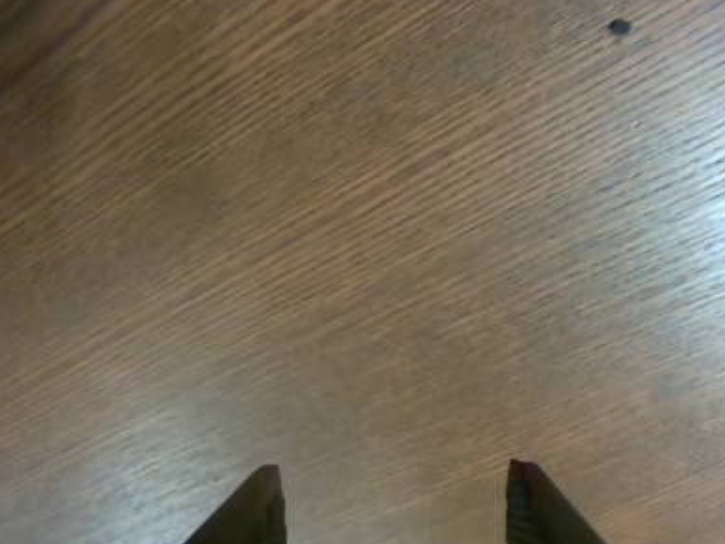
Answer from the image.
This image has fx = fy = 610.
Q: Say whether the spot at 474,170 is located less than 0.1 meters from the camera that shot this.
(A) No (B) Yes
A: A
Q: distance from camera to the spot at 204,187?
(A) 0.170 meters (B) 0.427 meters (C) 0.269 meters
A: A
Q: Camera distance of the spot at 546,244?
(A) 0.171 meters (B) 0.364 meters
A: A
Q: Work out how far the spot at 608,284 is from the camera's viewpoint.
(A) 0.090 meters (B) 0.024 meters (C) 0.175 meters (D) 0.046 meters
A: C
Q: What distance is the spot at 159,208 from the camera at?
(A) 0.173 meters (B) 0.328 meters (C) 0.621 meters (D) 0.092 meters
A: A
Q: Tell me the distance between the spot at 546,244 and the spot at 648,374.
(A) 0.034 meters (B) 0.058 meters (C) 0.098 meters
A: B
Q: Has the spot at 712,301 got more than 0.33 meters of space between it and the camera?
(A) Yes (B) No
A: B
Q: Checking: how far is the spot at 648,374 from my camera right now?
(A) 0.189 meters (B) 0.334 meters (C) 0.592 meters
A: A
